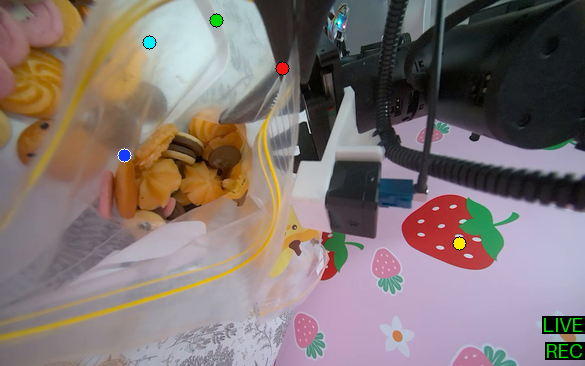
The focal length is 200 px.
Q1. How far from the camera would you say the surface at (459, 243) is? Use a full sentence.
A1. The surface at (459, 243) appears at a camera distance of 46.3 cm.

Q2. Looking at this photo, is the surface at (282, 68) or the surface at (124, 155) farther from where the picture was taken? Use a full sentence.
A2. Depth comparison of the surface at (282, 68) and the surface at (124, 155): the farther is the surface at (124, 155).

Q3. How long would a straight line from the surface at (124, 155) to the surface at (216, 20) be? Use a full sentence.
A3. The distance of the surface at (124, 155) from the surface at (216, 20) is about 15.5 cm.

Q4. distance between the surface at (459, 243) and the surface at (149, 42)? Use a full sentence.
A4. Between the surface at (459, 243) and the surface at (149, 42), the distance is 61.9 cm.

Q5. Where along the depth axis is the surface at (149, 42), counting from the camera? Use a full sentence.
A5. The distance between the lens and the surface at (149, 42) is 17.5 cm.

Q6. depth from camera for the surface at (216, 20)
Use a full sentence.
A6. The photo places the surface at (216, 20) at a depth of 21.2 cm.

